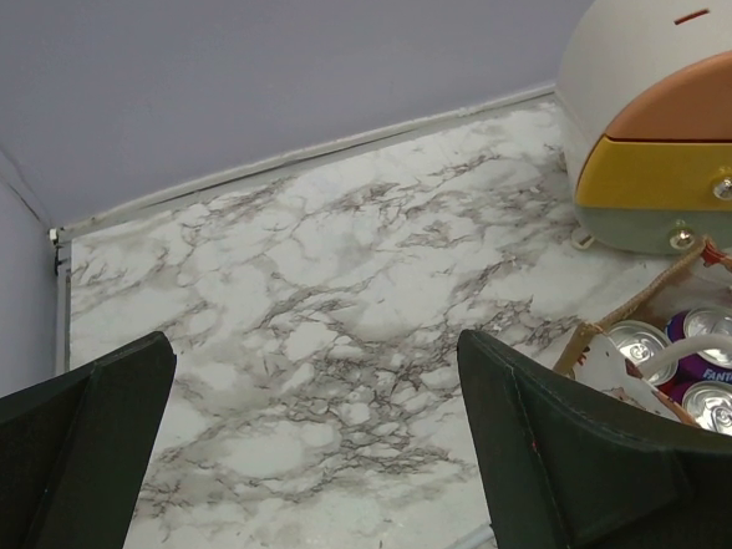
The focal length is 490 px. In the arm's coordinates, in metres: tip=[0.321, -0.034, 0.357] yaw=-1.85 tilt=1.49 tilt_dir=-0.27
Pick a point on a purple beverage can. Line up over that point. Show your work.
Purple beverage can: pixel (711, 366)
Going straight down, the gripper lands at: (368, 523)
Error right in the image: about 0.266 m
Error up in the image: about 0.080 m
Image right, in the arm's axes = (cos(yaw), sin(yaw)) = (cos(-1.85), sin(-1.85)) = (-0.276, -0.961)
Image up, in the arm's axes = (-sin(yaw), cos(yaw)) = (0.961, -0.276)
Move = error right * image right + error up * image up = 0.266 * (-0.276, -0.961) + 0.080 * (0.961, -0.276) = (0.003, -0.278) m
Goal = tip + move = (0.321, -0.034) + (0.003, -0.278) = (0.324, -0.312) m
Length of the move = sqrt(0.003^2 + (-0.278)^2) = 0.278 m
Lined up to begin with (within 0.02 m)? 0.278 >= 0.02, so no
